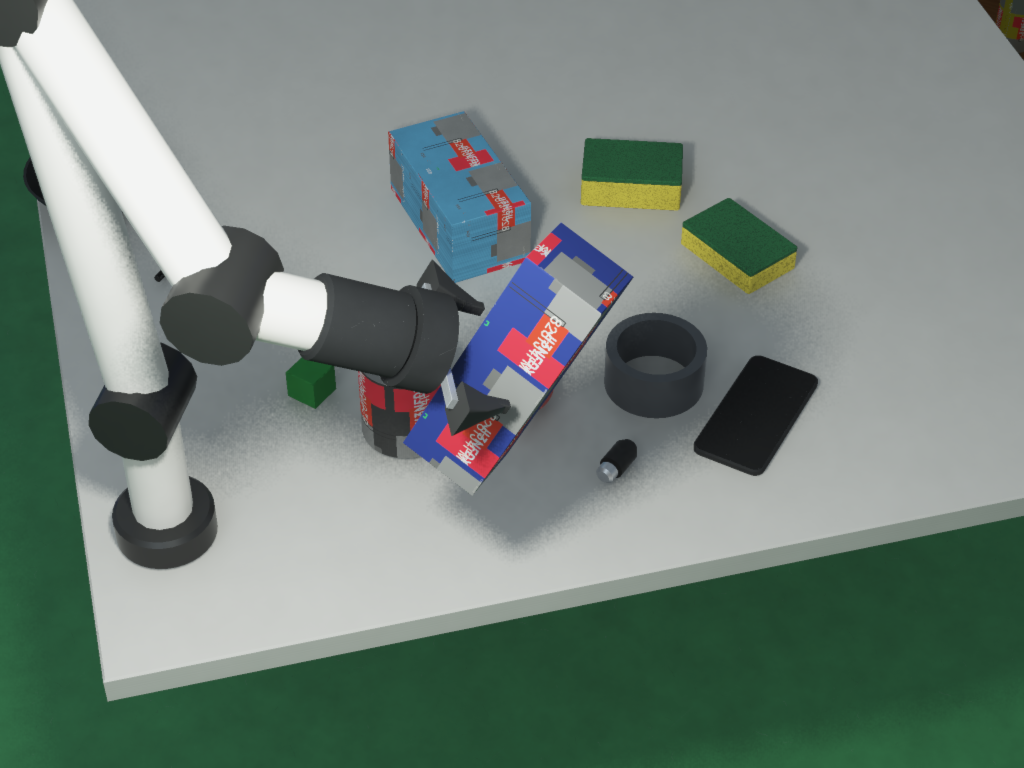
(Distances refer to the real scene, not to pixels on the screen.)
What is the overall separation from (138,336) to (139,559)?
0.813 feet

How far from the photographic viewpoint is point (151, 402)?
159.5 centimetres

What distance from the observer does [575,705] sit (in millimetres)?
2436

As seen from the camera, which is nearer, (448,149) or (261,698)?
(448,149)

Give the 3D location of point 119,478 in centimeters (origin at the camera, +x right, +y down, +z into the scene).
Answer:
(-36.2, 8.7, 180.1)

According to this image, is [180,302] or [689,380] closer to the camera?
[180,302]

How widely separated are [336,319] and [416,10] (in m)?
1.02

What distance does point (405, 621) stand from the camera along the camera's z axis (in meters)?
1.69

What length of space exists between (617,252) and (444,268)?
182 millimetres

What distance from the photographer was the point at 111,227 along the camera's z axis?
1490 millimetres

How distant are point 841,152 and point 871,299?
242 millimetres

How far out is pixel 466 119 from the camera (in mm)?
2065

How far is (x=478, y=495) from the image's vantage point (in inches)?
70.38

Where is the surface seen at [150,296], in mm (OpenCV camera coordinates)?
(-366, -89, 1980)

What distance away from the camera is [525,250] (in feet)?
6.59

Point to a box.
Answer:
(459, 196)

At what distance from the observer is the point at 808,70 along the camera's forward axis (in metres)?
2.26

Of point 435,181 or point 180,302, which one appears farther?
point 435,181

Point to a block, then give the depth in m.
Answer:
(310,382), 1.845 m
